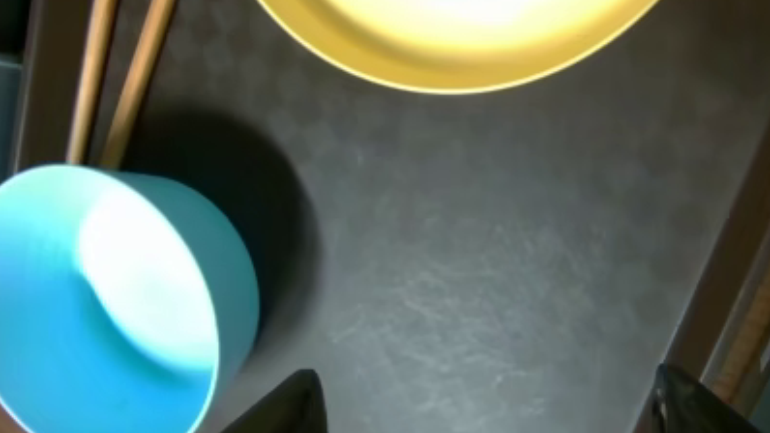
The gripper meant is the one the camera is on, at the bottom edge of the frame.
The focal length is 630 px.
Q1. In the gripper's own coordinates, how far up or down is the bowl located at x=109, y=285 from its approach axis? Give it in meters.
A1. 0.086 down

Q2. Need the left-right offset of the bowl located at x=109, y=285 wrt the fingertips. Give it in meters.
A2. 0.169 to the left

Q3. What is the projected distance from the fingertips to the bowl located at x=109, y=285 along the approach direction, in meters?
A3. 0.169

